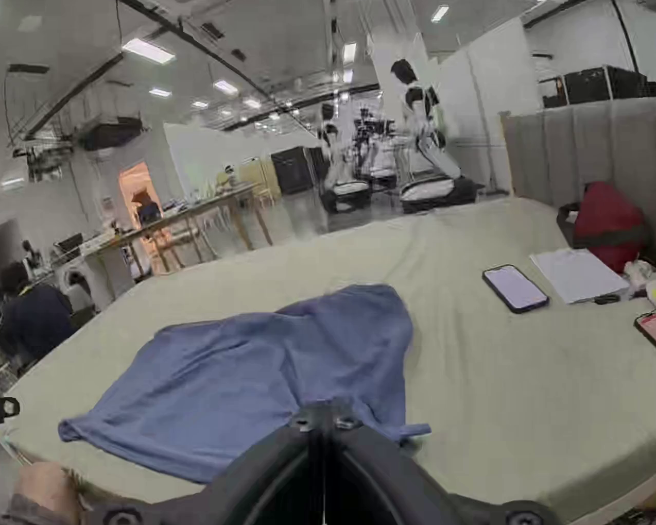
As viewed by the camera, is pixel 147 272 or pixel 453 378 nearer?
pixel 453 378

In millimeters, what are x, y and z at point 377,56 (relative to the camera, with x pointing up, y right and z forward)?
(4255, 1023, 5046)

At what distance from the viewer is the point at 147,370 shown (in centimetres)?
53.5

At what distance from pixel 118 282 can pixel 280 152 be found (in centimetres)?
674.1

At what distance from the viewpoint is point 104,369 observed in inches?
23.28

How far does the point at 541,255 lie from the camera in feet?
1.848

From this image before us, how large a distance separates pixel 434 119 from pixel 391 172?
8.165 feet

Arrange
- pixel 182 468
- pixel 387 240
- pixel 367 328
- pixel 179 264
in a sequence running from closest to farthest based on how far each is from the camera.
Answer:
1. pixel 182 468
2. pixel 367 328
3. pixel 387 240
4. pixel 179 264

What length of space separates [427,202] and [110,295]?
3.158m

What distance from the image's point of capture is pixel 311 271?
883 millimetres

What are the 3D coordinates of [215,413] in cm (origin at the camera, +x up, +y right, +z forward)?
(-22.8, -17.2, 38.4)

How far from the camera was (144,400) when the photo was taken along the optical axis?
1.441 ft

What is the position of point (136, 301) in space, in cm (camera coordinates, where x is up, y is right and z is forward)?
(-16.7, -87.5, 113.8)

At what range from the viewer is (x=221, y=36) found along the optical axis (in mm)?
6050

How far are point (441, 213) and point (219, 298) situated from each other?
90.3cm

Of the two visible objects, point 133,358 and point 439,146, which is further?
point 439,146

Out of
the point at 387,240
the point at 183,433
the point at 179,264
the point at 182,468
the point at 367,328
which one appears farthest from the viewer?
the point at 179,264

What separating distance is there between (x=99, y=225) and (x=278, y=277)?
813.4cm

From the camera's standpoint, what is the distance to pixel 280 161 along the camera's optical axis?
8.316 metres

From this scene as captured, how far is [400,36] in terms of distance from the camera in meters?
4.731

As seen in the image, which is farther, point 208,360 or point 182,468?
point 208,360

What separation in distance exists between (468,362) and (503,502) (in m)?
0.211

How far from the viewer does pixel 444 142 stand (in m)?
2.470
